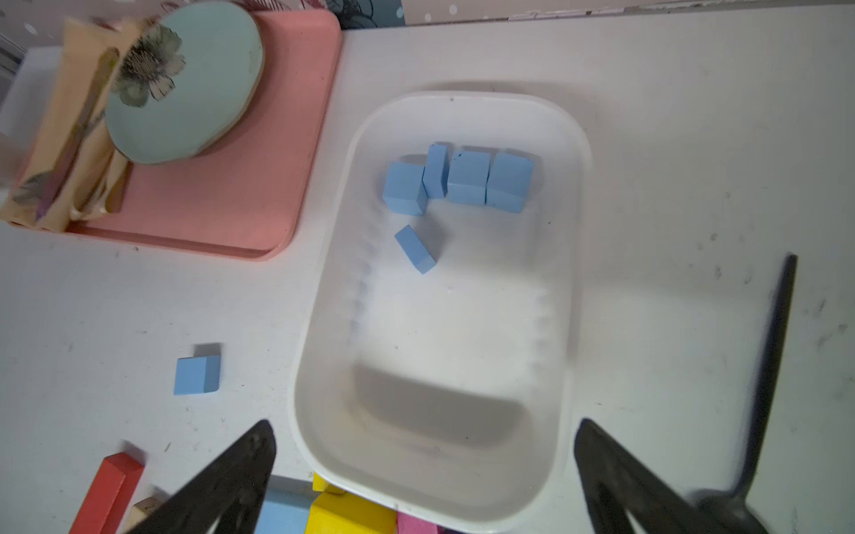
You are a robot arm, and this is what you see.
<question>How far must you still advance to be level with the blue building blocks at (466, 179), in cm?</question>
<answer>17.2</answer>
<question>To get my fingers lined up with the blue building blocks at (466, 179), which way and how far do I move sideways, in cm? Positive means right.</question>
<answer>+3.0</answer>
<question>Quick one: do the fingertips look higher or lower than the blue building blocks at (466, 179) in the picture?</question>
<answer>lower</answer>
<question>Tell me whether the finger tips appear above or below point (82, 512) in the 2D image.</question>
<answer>above</answer>
